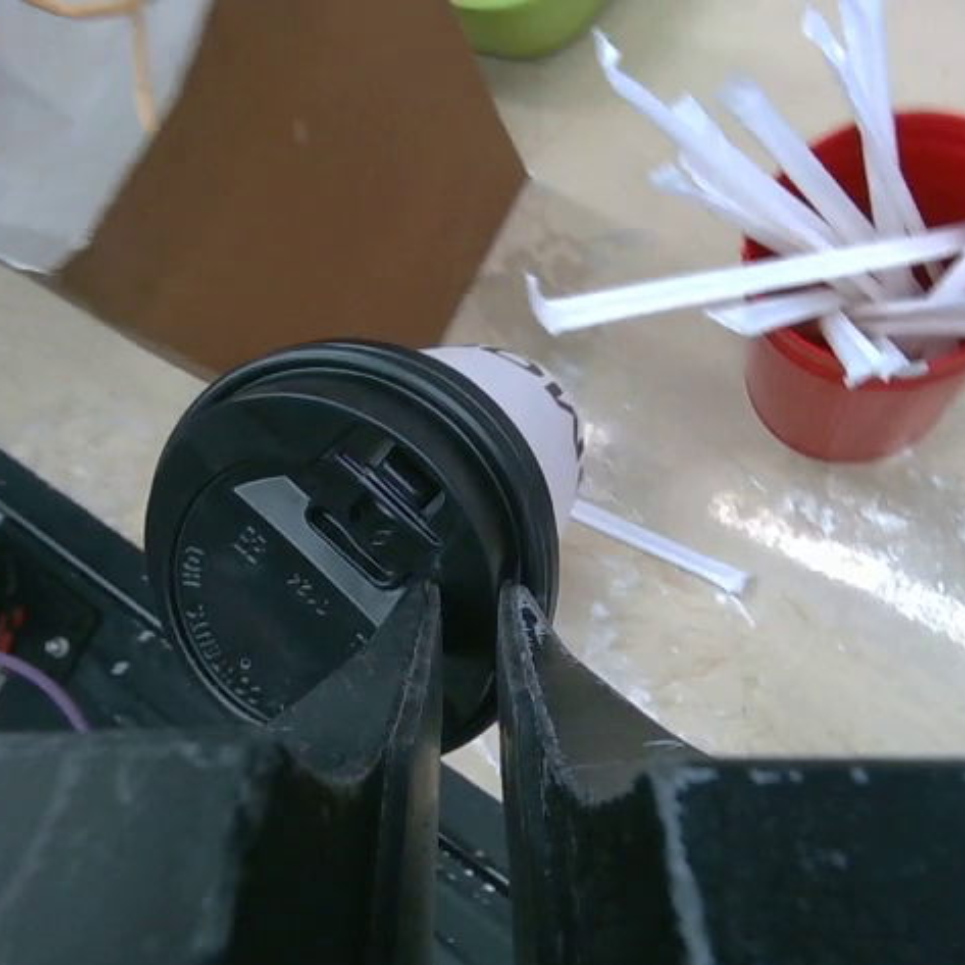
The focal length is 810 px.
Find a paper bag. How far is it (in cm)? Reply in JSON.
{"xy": [325, 182], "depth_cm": 35.8}
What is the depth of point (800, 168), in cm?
30.5
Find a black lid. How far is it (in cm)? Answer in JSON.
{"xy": [333, 474], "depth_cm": 14.5}
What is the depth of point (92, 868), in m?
0.031
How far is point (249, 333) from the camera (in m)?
0.365
